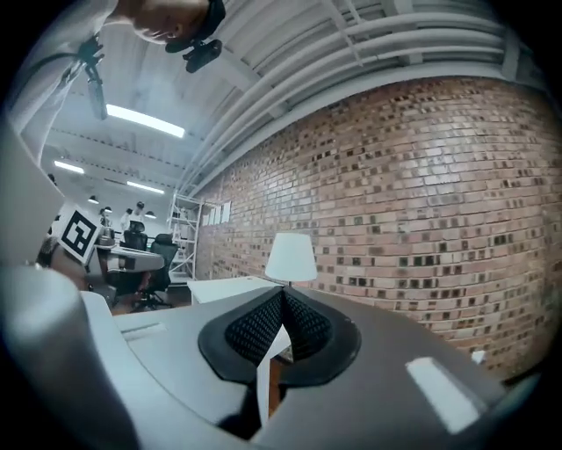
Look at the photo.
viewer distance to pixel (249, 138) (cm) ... 183.9
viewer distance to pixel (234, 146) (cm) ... 217.3
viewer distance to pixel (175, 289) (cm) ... 206.6
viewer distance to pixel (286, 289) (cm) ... 10.2
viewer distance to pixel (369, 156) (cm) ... 74.3
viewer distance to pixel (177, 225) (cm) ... 243.1
